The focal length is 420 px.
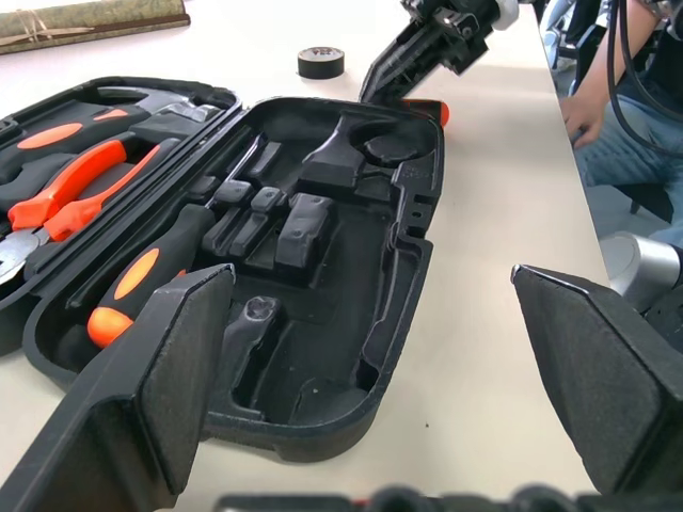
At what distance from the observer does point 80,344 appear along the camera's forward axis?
0.165 metres

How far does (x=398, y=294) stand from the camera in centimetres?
17.3

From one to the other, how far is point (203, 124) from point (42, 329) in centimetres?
17.7

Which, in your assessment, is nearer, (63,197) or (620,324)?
(620,324)

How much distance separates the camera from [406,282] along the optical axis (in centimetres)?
17.8

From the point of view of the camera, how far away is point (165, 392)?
2.53 inches

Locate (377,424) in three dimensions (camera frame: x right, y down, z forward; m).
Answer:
(0.013, 0.062, 0.156)

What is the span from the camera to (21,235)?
0.201m

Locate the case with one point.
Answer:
(320, 268)

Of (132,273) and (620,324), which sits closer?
(620,324)

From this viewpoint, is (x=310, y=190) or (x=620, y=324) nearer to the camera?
(x=620, y=324)

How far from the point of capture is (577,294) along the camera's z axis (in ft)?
0.249

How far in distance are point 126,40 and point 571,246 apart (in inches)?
21.71

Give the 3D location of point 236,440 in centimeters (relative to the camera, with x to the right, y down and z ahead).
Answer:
(-3.5, 6.1, 13.9)

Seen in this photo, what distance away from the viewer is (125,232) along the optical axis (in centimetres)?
19.7

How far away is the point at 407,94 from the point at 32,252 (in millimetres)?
255

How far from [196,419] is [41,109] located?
31.9cm

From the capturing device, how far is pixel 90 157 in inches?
9.68
